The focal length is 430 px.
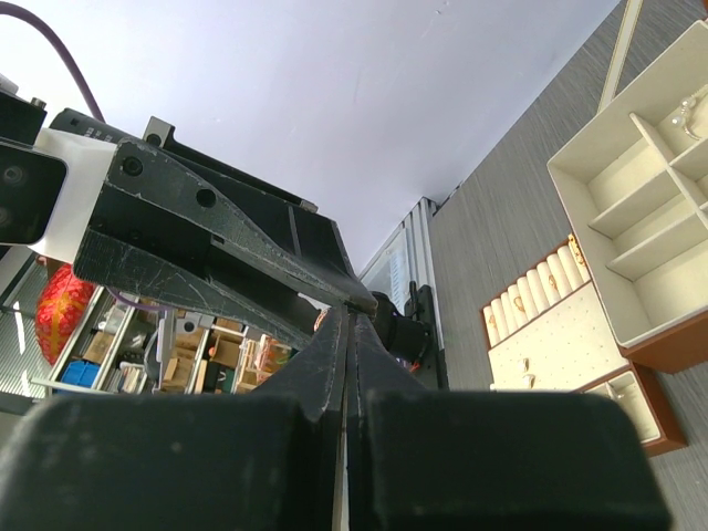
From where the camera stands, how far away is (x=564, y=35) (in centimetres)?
59.8

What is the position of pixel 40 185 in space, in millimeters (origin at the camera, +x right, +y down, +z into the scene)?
(-134, -34, 183)

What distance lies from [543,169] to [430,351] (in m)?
0.295

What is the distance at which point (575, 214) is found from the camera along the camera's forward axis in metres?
0.414

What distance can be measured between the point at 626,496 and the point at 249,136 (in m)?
0.787

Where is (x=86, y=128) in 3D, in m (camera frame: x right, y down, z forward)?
(-0.143, -0.072, 0.228)

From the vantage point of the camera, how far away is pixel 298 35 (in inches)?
24.49

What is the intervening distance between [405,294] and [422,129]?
0.288 metres

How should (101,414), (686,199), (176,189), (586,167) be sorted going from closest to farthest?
(101,414) < (176,189) < (686,199) < (586,167)

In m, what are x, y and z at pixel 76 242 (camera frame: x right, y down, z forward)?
(-0.126, -0.010, 0.195)

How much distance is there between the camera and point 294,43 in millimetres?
630

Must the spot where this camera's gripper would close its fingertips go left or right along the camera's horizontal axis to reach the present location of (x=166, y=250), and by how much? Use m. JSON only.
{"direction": "left", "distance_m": 0.082}

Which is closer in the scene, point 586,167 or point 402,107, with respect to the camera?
point 586,167

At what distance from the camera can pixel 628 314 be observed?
34.9 centimetres

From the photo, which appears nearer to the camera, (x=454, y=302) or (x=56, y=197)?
(x=56, y=197)

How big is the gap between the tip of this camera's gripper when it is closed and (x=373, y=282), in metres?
0.795

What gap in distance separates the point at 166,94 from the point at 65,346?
2632mm

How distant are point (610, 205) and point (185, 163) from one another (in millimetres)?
416

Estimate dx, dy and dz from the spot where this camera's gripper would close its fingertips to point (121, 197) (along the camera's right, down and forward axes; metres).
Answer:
(-0.098, -0.047, 0.036)

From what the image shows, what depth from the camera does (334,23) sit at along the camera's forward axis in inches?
23.88

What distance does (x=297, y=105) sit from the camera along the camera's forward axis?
704 millimetres

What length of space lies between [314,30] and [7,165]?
0.541 m

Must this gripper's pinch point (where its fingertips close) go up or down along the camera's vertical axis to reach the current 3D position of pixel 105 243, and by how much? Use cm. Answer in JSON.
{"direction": "up", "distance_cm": 2.7}

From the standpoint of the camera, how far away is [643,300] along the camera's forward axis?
14.68 inches

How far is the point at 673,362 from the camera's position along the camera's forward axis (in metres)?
0.321

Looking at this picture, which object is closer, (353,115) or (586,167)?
(586,167)

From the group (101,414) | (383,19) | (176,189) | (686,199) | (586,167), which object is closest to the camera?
(101,414)
